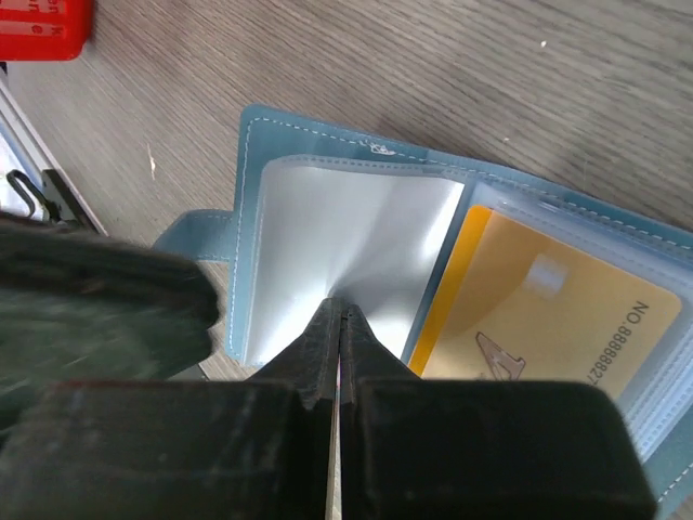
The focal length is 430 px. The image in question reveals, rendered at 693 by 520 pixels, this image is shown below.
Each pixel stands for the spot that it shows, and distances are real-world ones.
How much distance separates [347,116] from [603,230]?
0.318 ft

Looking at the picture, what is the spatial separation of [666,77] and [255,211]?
0.122 m

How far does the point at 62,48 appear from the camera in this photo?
0.279m

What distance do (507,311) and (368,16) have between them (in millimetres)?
108

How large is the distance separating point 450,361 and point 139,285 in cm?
9.2

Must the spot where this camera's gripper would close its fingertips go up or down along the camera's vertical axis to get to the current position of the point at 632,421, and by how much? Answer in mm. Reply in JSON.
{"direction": "down", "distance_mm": 23}

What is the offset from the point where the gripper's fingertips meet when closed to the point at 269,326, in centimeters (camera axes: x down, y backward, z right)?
(0.8, -1.3, -2.8)

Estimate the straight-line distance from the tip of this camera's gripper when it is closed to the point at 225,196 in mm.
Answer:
110

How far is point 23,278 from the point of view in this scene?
72mm

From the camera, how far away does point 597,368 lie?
10.5 cm

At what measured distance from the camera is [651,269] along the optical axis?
3.71 inches

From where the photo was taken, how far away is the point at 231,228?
15.7cm

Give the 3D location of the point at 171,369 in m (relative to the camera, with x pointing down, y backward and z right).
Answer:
(0.022, -0.083, -0.035)

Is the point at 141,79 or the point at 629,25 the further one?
the point at 141,79

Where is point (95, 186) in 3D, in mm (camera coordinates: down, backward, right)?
(-60, -346, -208)

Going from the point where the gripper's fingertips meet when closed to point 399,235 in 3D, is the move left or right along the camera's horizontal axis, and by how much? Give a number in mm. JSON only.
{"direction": "right", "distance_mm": 19}

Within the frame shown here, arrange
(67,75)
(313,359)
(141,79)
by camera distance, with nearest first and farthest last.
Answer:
(313,359), (141,79), (67,75)

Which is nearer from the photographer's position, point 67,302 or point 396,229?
point 67,302

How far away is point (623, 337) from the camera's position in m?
0.100

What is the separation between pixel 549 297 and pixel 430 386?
8.7cm

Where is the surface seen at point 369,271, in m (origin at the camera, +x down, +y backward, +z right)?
(0.004, -0.143, 0.007)

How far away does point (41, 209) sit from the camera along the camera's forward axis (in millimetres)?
422

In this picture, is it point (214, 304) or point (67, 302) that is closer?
point (67, 302)

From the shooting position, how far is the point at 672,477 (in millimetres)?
110

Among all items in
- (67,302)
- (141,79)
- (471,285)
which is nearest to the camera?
(67,302)

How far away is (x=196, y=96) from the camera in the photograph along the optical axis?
0.733 ft

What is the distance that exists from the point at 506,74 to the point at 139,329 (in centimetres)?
11.4
